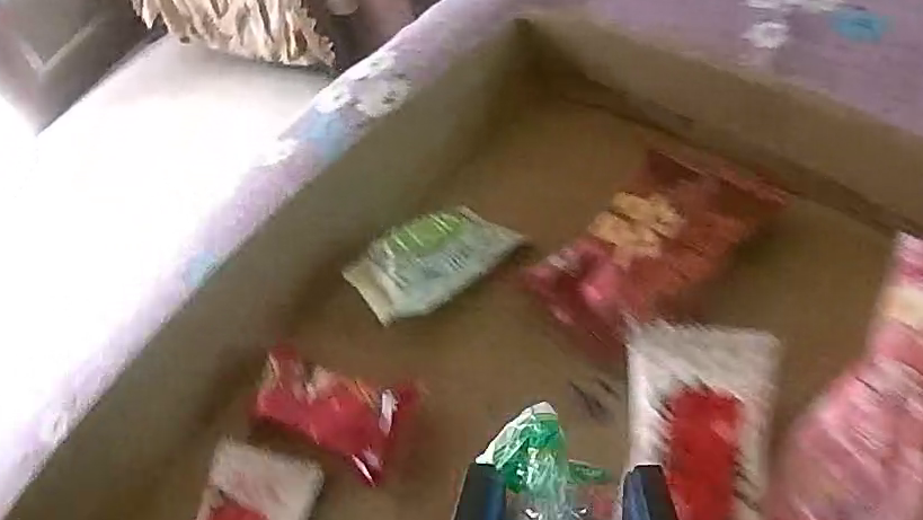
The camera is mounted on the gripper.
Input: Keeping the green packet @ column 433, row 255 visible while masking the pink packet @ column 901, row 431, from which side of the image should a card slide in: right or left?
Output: right
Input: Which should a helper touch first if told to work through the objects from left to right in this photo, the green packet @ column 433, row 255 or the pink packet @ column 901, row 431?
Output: the green packet
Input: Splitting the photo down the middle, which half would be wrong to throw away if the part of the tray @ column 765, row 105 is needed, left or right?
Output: right
